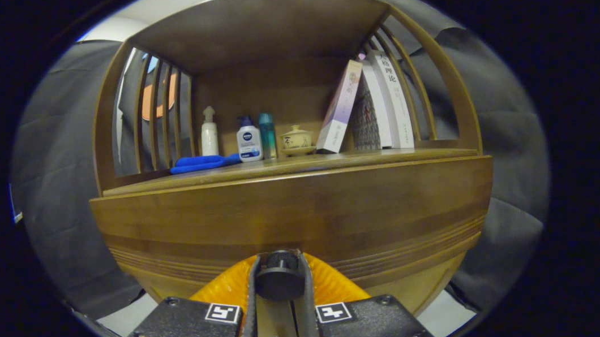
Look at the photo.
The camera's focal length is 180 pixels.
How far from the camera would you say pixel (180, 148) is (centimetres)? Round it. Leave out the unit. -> 40
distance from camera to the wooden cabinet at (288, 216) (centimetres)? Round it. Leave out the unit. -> 14
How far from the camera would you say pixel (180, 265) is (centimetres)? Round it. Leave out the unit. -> 14
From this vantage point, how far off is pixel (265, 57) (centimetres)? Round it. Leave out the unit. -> 46
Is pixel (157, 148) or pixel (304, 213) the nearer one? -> pixel (304, 213)
